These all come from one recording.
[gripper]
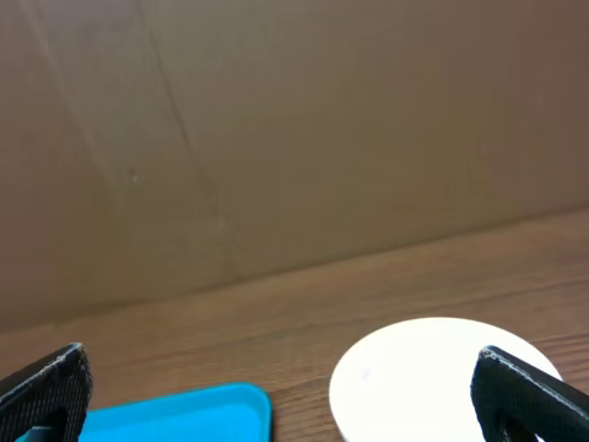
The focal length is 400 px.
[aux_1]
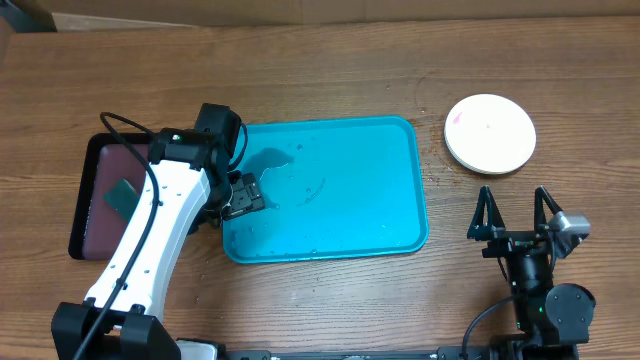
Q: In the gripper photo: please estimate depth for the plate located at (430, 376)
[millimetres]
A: 376
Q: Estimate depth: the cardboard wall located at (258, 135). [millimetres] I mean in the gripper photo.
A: 581
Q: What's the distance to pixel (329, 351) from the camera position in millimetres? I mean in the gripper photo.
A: 460
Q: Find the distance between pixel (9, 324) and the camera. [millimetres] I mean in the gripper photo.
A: 745
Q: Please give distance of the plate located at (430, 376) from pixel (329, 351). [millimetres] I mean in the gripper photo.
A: 120
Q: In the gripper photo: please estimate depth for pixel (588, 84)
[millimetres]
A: 538
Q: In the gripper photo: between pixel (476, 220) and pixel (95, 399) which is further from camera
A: pixel (476, 220)
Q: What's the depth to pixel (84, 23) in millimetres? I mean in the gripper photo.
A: 525
